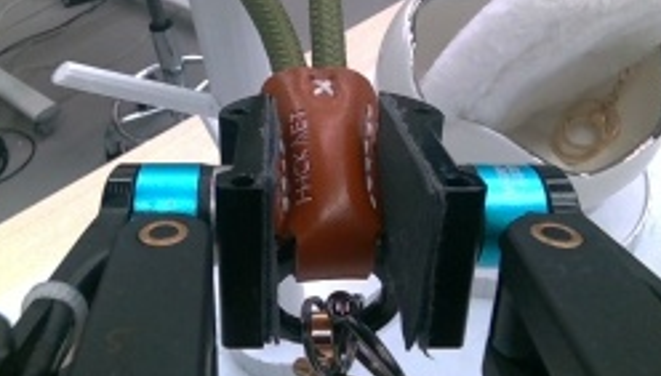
Depth-wise, of point <73, 193> and point <297, 241>, the nearer is point <297, 241>.
The distance from the camera to point <238, 294> comes out to 9 centimeters.
Point <81, 156> sits 132 centimeters from the camera.
Of point <646, 174> and point <507, 342>, nearest the camera position is point <507, 342>.
Point <3, 110> sits 145 centimeters from the camera.
The 3D distance between point <3, 110> and point <507, 342> comes to 165 centimeters.
